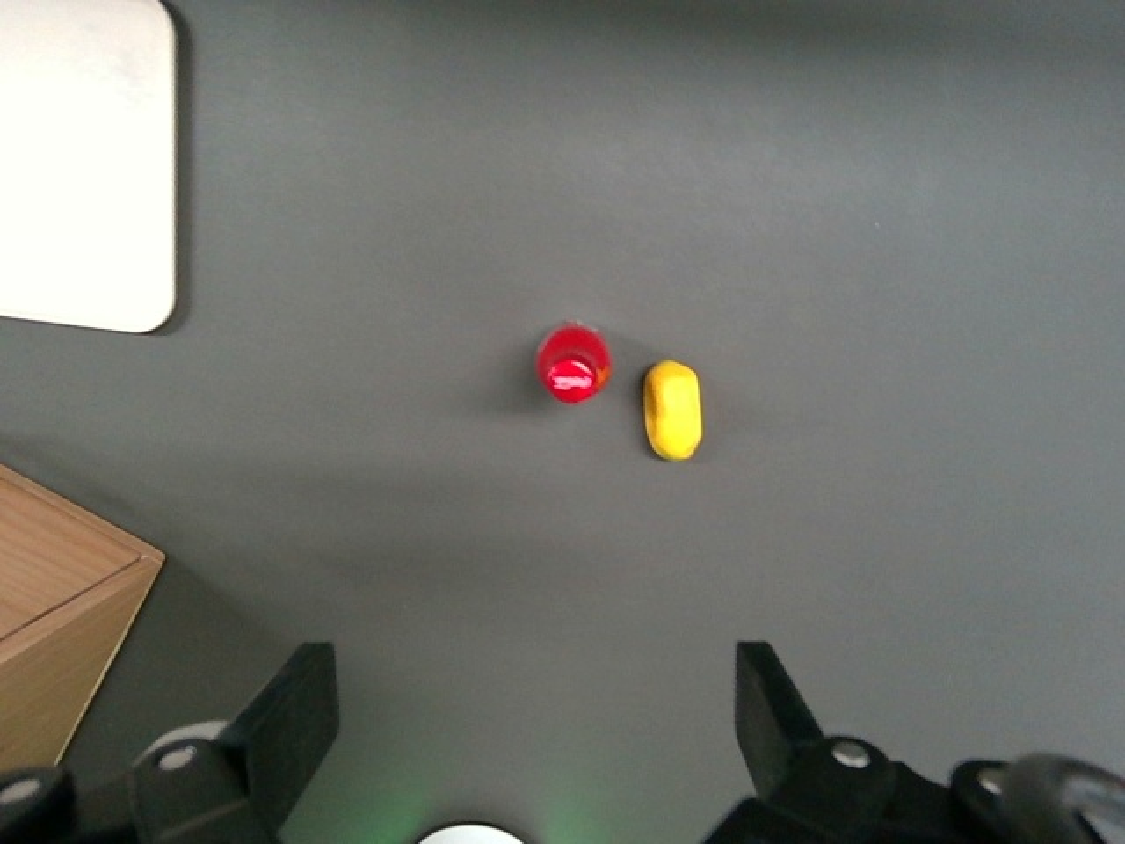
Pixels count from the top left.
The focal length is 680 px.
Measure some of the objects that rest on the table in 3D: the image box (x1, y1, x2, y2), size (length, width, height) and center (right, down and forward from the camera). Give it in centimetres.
1. red plastic cup: [536, 322, 612, 404]; [4.5, 4.1, 18.5]; [0.8, -4.9, 48.1] cm
2. yellow toy lemon: [643, 360, 703, 461]; [7.7, 4.4, 4.8]; [8.9, -1.1, 55.7] cm

